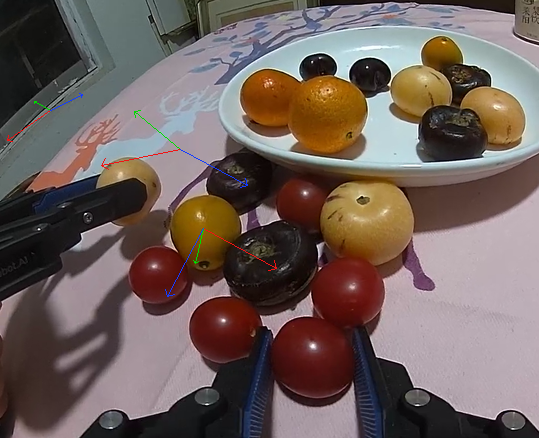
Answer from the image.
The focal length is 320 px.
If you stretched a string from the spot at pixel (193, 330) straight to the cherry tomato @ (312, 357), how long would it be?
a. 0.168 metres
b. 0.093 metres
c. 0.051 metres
c
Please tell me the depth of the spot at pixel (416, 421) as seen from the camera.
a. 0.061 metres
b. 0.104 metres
a
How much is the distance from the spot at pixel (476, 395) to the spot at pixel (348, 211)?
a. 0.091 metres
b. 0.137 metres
a
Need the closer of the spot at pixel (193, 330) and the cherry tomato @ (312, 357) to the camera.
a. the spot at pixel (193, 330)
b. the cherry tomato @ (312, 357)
b
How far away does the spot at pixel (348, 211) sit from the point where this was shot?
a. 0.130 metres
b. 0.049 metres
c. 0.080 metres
a
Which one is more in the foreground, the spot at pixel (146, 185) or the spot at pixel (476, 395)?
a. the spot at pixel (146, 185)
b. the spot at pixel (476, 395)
b
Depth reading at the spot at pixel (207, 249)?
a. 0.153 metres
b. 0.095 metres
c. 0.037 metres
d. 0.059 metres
a
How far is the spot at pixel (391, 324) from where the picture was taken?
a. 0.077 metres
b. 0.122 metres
b
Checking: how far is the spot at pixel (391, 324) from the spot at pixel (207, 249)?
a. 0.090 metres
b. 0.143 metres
a
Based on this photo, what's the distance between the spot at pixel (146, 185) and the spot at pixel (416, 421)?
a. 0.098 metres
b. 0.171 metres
b
